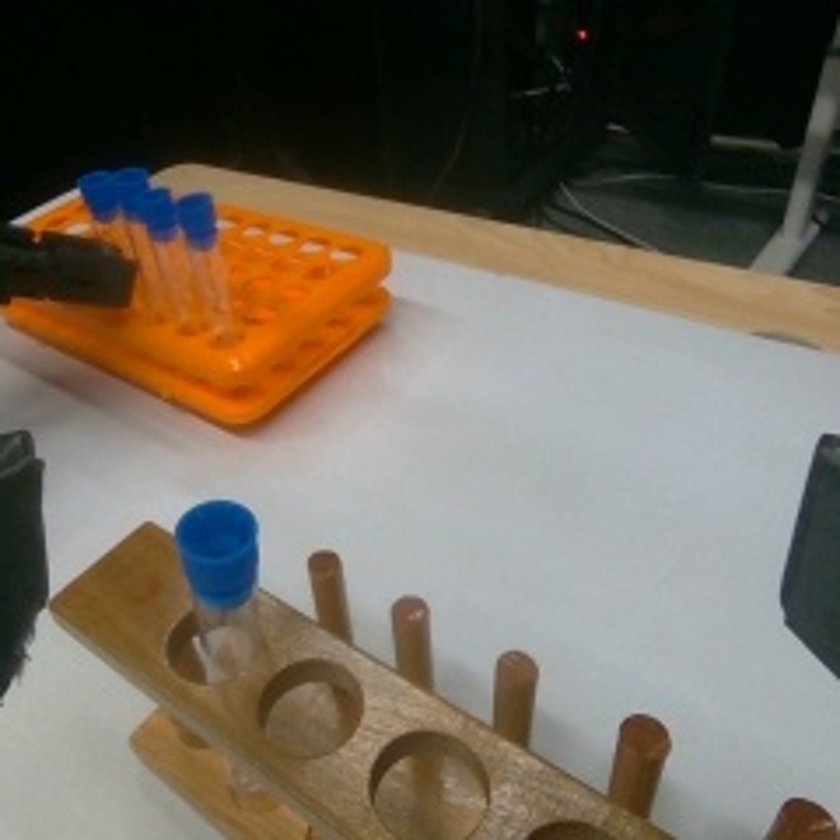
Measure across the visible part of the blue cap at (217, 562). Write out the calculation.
True span: about 2.1 cm
Edge pixels: (217, 502), (217, 607)
Span in the image = 607 - 502 = 105 px
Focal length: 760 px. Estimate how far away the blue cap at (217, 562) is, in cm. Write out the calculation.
Distance from the camera = focal length * true span / span in the image = 760 * 2.1 / 105 = 15.2 cm
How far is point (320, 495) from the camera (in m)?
0.332
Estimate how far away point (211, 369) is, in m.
0.342
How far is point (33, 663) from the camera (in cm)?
28.3
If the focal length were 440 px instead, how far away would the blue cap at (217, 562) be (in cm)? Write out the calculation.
Distance from the camera = focal length * true span / span in the image = 440 * 2.1 / 105 = 8.8 cm
